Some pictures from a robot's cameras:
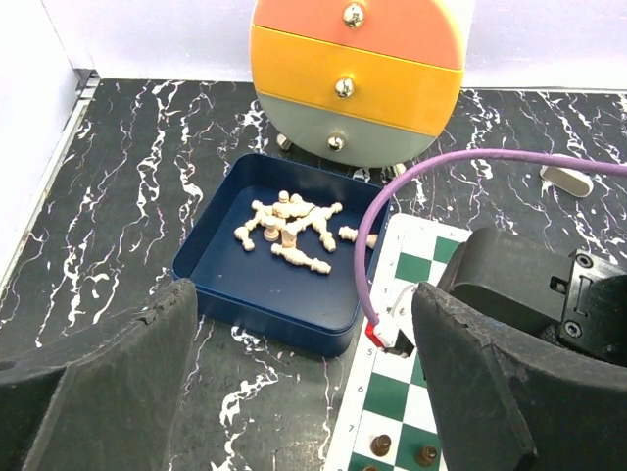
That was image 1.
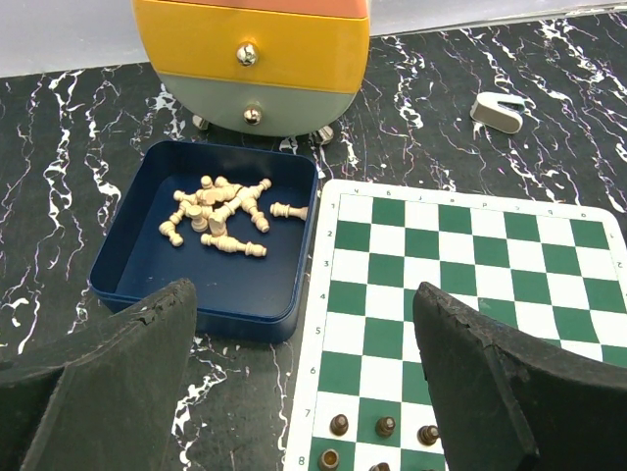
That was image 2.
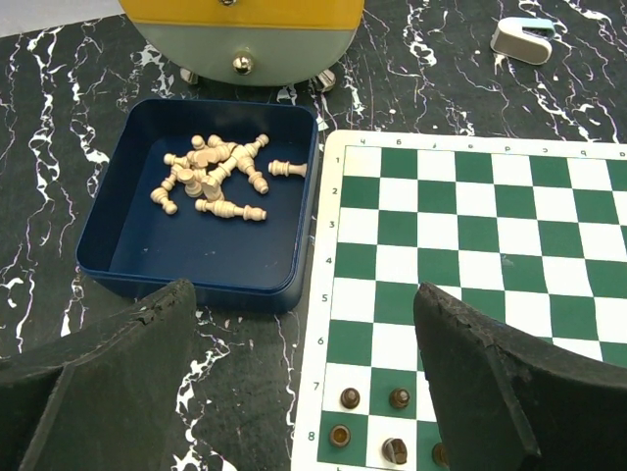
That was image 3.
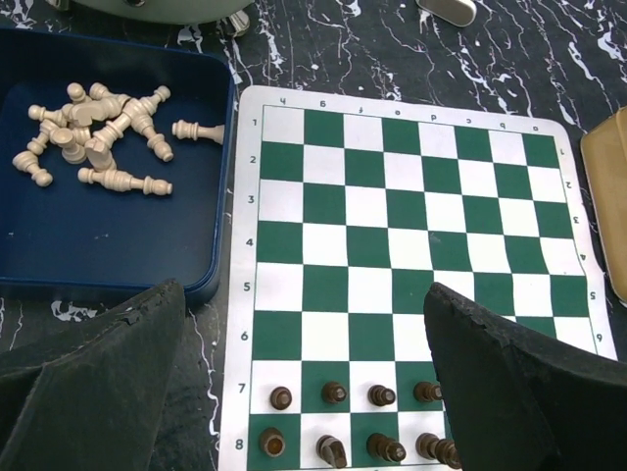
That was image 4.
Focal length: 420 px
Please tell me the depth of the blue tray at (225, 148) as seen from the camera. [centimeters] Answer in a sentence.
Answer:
Looking through the camera, the blue tray at (225, 148) is about 29.9 centimeters away.
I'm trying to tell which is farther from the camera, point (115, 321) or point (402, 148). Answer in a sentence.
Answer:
From the camera's viewpoint, the farther of point (115, 321) and point (402, 148) is point (402, 148).
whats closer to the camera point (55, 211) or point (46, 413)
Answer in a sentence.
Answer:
Measured from the camera, the closer of point (55, 211) and point (46, 413) is point (46, 413).
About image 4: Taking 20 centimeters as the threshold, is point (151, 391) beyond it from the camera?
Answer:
Nope.
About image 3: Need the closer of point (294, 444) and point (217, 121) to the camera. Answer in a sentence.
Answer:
When point (294, 444) and point (217, 121) are compared by distance to the camera, the closer is point (294, 444).
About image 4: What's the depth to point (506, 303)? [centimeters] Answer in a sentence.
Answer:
From where the picture was taken, point (506, 303) is about 36.2 centimeters away.
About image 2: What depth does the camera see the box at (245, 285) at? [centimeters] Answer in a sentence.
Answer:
The box at (245, 285) appears at a camera distance of 42.2 centimeters.
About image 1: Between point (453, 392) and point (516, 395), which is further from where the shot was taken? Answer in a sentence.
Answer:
For point (516, 395) versus point (453, 392), the deeper object is point (453, 392).
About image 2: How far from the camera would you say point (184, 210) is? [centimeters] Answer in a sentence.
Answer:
Along the camera's viewing axis, point (184, 210) is 45.0 centimeters out.
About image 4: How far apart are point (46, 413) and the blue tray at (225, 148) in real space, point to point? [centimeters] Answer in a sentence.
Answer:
The segment joining point (46, 413) and the blue tray at (225, 148) has a length of 24.8 centimeters.
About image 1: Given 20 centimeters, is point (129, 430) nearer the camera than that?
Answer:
Yep.
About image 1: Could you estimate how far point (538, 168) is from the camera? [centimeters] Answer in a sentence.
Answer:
The estimated depth of point (538, 168) from the camera is 58.6 centimeters.
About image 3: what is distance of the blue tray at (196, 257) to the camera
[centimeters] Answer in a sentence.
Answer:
The estimated depth of the blue tray at (196, 257) from the camera is 39.4 centimeters.
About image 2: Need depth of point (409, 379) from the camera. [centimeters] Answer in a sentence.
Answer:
The distance between the lens and point (409, 379) is 37.7 centimeters.
